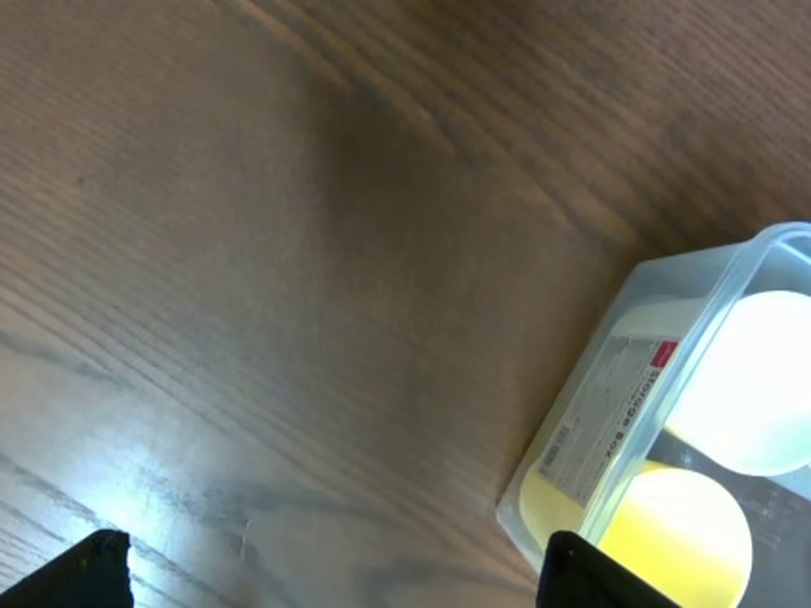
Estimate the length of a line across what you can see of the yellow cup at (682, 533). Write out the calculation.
Real span ~ 6.3 cm
Opposite edges: (625, 492), (747, 579)
Span in pixels = sqrt((747 - 625)**2 + (579 - 492)**2) = 150 px
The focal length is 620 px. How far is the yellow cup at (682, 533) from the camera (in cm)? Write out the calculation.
Depth = focal length * real span / span in pixels = 620 * 6.3 / 150 = 26.0 cm
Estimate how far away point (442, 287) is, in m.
0.319
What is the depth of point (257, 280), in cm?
30.9
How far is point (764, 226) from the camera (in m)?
0.335
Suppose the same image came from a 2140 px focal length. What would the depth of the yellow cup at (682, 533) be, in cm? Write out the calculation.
Depth = focal length * real span / span in pixels = 2140 * 6.3 / 150 = 89.9 cm
